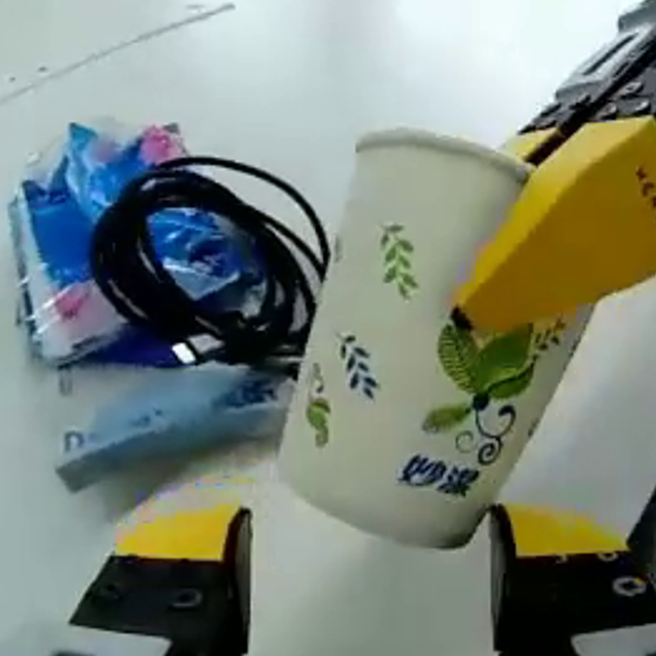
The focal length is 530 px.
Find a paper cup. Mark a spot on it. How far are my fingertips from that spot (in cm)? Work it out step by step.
Where the fingertips would meet: pixel (361, 483), depth ≈ 12.4 cm
Paper cup: pixel (414, 414), depth ≈ 9.8 cm
Ahead = object depth - fingertip depth = 9.8 - 12.4 = -2.6 cm
Right of the fingertips ≈ 1.1 cm
Down from the fingertips ≈ -2.5 cm
Straight-line distance = √(ahead² + right² + down²) = √((-2.6)² + 1.1² + (-2.5)²) = 3.8 cm
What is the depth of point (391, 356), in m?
0.099
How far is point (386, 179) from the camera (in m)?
0.102
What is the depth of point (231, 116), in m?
0.363
